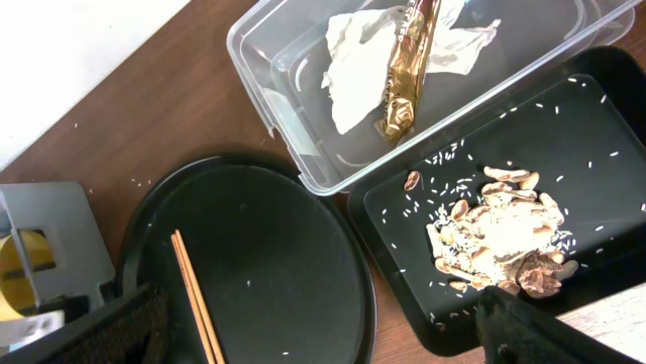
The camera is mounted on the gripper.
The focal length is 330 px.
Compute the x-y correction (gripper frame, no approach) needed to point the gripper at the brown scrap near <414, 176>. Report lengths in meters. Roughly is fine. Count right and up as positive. [0.10, -0.07]
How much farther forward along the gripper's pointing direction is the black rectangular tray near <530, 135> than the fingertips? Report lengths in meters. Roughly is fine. 0.24
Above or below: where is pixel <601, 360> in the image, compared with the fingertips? below
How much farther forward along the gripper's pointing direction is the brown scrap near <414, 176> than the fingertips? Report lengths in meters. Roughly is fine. 0.25
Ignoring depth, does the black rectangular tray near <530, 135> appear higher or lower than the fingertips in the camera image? higher
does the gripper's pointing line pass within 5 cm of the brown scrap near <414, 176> no
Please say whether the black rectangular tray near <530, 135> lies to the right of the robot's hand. yes
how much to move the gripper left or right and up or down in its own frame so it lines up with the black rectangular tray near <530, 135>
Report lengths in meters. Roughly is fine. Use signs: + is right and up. [0.20, -0.02]
